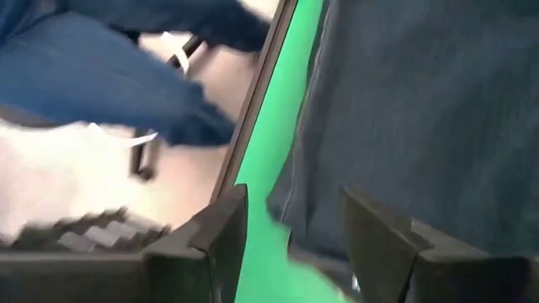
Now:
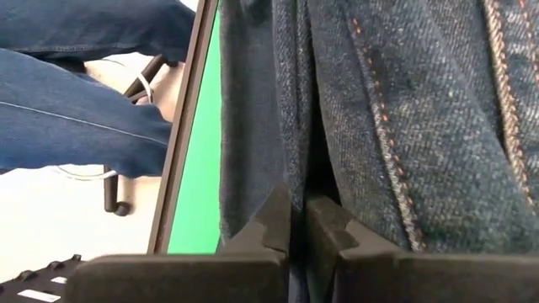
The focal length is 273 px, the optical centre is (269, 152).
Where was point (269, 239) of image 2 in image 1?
on the gripper
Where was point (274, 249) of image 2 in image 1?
on the gripper
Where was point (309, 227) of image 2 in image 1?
on the gripper
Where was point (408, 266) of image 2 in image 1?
on the gripper
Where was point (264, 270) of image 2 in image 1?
on the gripper
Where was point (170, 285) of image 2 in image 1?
on the gripper
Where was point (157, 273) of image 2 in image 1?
on the gripper
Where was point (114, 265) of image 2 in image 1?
on the gripper
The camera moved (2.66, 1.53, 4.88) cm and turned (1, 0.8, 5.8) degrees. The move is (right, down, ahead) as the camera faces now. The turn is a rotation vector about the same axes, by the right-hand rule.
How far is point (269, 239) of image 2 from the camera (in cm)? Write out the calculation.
In image 1: it moves with the camera, so can't triangulate
Depth by eye ≈ 6.2 cm
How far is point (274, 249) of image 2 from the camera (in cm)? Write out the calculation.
In image 1: it moves with the camera, so can't triangulate
Depth by eye ≈ 5.8 cm
